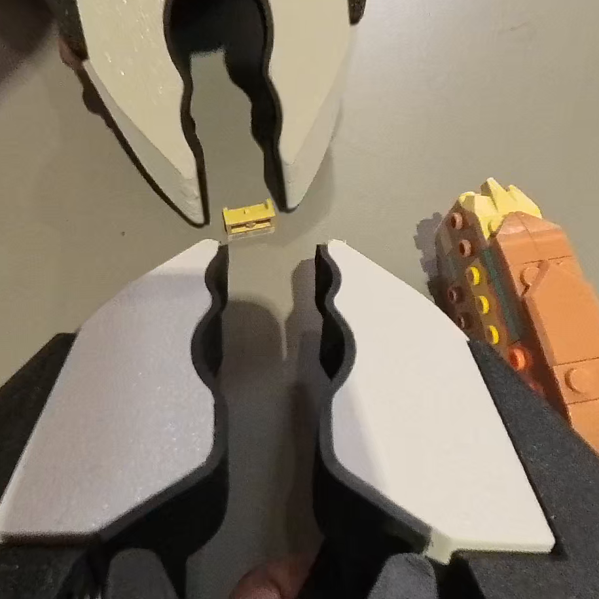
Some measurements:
**I'd like to know which is nearer the camera: the point at 357,496 or the point at 187,302.**
The point at 357,496

**Based on this photo, what's the distance between the point at 187,302 and the point at 357,496?**
5.0 centimetres

**Seen from the camera, which is farther off, the point at 493,330 or the point at 174,411?**
The point at 493,330

**distance from camera to the point at 188,473?**
7.0 centimetres

